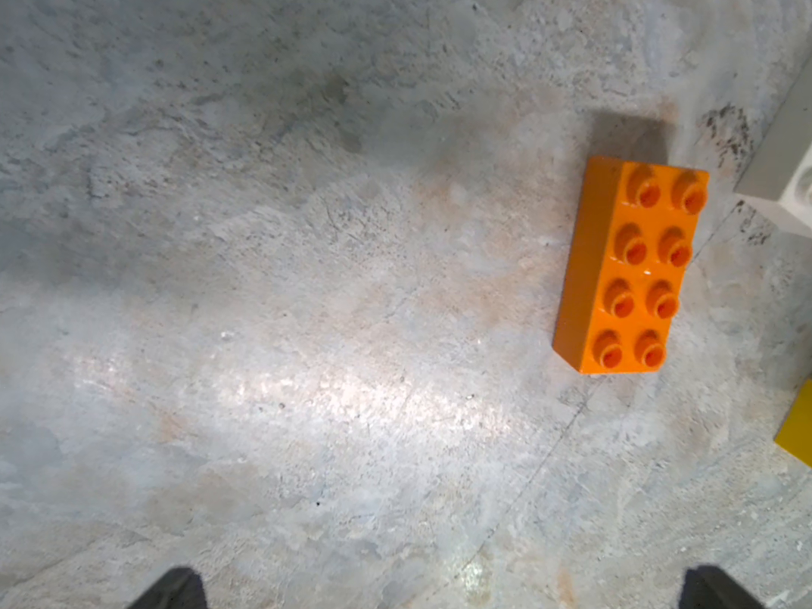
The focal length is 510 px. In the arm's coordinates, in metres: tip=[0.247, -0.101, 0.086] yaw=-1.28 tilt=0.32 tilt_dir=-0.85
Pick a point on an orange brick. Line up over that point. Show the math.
Orange brick: pixel (640, 206)
Where the gripper would land: (373, 384)
Gap right in the image ≈ 0.076 m
Gap up in the image ≈ 0.054 m
Image right, in the arm's axes = (cos(yaw), sin(yaw)) = (cos(-1.28), sin(-1.28)) = (0.287, -0.958)
Image up, in the arm's axes = (-sin(yaw), cos(yaw)) = (0.958, 0.287)
Move = gap right × image right + gap up × image up = 0.076 × (0.287, -0.958) + 0.054 × (0.958, 0.287) = (0.074, -0.057) m
Target = tip + move = (0.247, -0.101) + (0.074, -0.057) = (0.321, -0.158) m
Length of the move = √(0.074² + (-0.057)²) = 0.093 m
Lined up before moving (within 0.02 m)? 0.093 ≥ 0.02, so no
